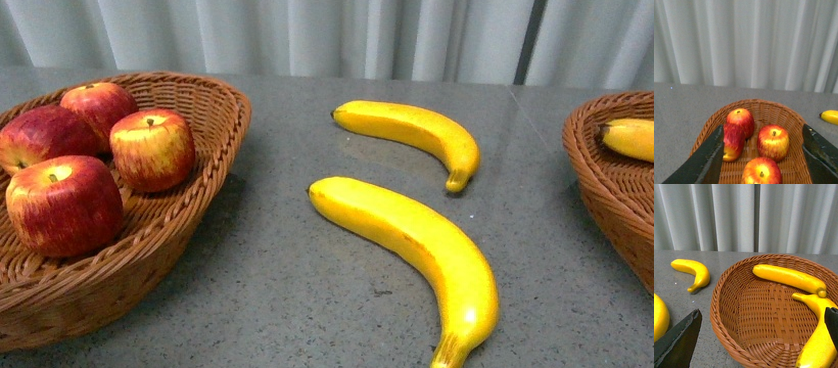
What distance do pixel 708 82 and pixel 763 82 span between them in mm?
253

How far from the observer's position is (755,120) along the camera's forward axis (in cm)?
43.8

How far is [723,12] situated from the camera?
1.791ft

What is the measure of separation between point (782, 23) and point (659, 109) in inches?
20.23

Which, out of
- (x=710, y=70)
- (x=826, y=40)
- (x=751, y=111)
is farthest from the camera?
(x=710, y=70)

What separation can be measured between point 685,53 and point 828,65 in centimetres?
55.8

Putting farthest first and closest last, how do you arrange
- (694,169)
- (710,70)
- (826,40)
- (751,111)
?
(710,70), (826,40), (751,111), (694,169)

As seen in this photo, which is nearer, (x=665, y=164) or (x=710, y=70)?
(x=665, y=164)

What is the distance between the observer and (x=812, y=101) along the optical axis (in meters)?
0.564

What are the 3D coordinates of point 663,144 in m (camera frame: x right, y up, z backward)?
(-0.206, -0.132, -0.383)

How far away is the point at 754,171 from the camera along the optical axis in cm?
24.0

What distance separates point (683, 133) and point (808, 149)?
1.307 ft

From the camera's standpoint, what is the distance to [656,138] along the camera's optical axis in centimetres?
40.2

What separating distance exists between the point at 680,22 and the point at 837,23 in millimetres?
544

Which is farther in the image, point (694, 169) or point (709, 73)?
point (709, 73)

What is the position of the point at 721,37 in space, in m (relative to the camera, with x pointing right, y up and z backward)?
(-0.093, 0.205, -0.585)

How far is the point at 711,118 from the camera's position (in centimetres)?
37.1

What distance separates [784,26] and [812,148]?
0.546 meters

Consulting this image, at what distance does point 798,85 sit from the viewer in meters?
0.642

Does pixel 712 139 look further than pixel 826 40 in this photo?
No

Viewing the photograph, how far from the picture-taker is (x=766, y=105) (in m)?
0.430

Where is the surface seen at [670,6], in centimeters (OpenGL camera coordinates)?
(-25.9, 29.4, -53.6)

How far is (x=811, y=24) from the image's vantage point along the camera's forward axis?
0.532m
